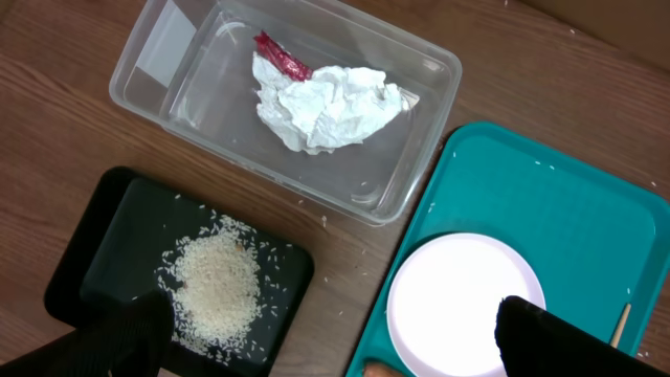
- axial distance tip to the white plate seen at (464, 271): 25.9 centimetres.
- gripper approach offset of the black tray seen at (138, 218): 29.2 centimetres.
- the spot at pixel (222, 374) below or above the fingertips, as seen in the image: Below.
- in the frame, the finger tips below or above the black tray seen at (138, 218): Below.
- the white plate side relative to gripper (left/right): Right.
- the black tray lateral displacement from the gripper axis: Left: 24.7 centimetres.
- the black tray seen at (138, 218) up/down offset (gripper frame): Down: 14.6 centimetres.
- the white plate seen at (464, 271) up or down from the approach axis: Down.
